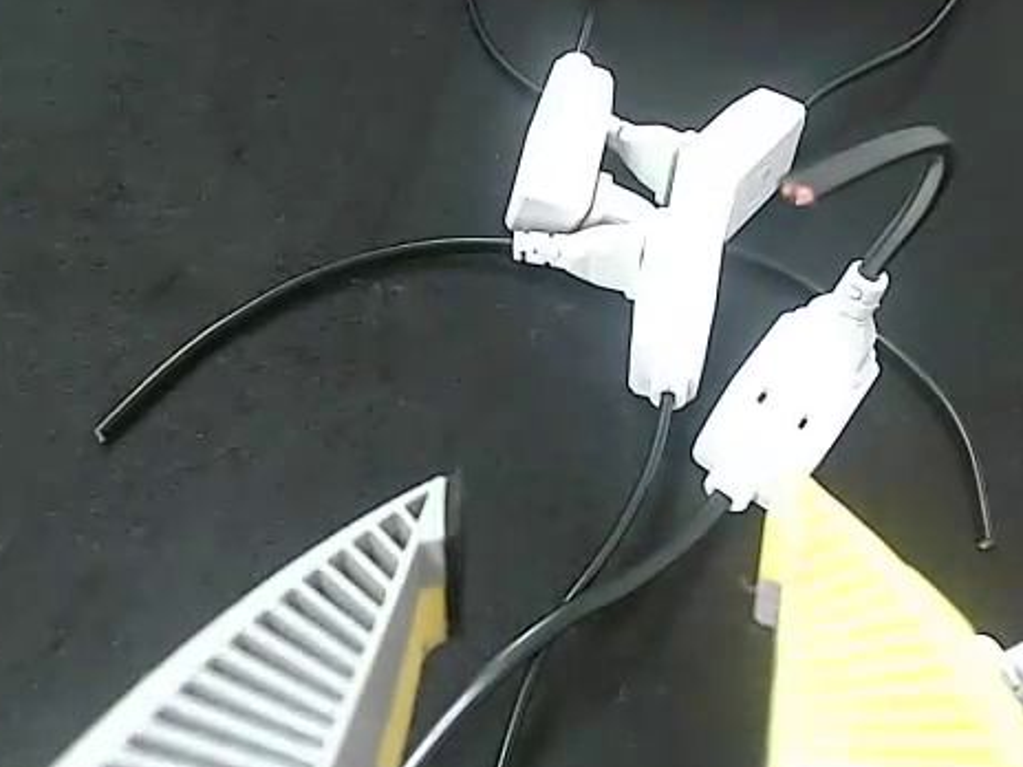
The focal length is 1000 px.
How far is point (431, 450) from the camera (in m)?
0.26
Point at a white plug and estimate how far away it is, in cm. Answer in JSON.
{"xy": [788, 402], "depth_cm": 25.3}
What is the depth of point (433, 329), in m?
0.28
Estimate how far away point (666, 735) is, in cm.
22.5
